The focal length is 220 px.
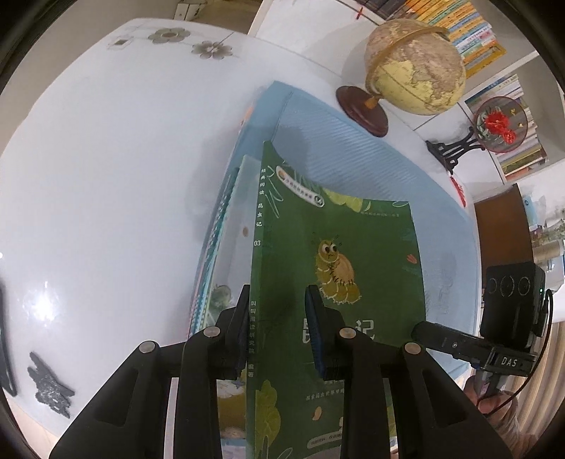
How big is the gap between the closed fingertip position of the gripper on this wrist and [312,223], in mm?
52

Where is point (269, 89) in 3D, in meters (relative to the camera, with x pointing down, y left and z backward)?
(-0.224, 0.016, -0.277)

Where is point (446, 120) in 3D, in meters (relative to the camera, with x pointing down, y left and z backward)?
(-0.314, -0.454, -0.395)

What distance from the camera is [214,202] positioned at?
0.678 feet

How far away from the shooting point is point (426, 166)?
44.6cm

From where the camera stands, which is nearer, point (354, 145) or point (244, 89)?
point (244, 89)

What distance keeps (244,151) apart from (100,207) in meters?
0.168

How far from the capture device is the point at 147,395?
0.041 metres

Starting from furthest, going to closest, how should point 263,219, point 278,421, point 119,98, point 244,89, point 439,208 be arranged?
point 439,208, point 244,89, point 119,98, point 263,219, point 278,421

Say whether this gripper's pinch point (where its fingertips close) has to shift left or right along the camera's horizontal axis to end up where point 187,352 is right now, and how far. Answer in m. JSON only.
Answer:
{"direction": "left", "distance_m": 0.031}

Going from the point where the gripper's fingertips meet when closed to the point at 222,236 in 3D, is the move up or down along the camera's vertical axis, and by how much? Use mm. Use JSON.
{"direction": "up", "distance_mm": 34}

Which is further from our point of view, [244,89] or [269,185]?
[244,89]

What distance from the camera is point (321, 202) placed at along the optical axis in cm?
16.0

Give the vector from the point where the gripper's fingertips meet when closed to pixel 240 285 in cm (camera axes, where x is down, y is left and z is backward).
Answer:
(-0.2, 2.5, -0.7)

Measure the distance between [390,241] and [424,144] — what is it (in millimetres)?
519

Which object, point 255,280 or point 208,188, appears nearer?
point 255,280

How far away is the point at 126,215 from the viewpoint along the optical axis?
0.168m

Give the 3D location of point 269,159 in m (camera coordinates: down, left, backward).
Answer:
(-0.051, 0.007, -0.140)

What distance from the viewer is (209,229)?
0.199m

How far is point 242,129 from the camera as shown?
239 mm

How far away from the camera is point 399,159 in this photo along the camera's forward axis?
37.5 cm

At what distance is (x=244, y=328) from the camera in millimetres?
82

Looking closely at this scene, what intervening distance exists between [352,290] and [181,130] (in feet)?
0.790

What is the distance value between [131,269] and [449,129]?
2.439ft

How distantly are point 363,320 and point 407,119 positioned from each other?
0.563 m

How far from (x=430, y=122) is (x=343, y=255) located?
1.831 ft

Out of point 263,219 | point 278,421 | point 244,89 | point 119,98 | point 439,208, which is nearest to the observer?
point 278,421
